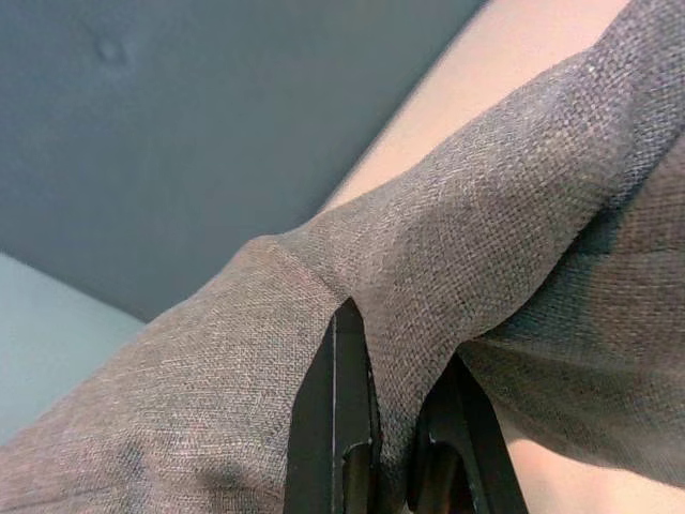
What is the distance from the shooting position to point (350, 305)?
0.090 m

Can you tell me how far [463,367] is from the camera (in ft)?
0.240

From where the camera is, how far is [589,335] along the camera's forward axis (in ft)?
0.221

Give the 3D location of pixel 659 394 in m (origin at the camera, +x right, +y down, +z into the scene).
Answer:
(0.051, 0.023, 0.070)

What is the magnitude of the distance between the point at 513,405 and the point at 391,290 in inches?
1.91

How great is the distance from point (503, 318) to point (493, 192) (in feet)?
0.067

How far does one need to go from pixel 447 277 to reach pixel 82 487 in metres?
0.109

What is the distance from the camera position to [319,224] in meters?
0.133

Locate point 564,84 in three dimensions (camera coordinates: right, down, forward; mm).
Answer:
(33, -25, 64)

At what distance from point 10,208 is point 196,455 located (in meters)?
0.453

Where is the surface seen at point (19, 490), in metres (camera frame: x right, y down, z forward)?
(-0.090, 0.067, 0.121)

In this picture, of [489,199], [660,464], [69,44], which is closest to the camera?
[489,199]

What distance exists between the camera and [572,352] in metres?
0.072

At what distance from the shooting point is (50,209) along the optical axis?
447 millimetres

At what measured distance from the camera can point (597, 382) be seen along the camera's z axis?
76mm

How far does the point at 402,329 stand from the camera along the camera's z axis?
0.069 meters

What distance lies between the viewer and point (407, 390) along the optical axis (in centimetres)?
6.9

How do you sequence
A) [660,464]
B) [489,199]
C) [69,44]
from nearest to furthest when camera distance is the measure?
1. [489,199]
2. [660,464]
3. [69,44]

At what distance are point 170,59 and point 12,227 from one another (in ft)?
0.787

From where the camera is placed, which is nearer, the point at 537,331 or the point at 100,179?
the point at 537,331

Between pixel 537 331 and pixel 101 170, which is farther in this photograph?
pixel 101 170
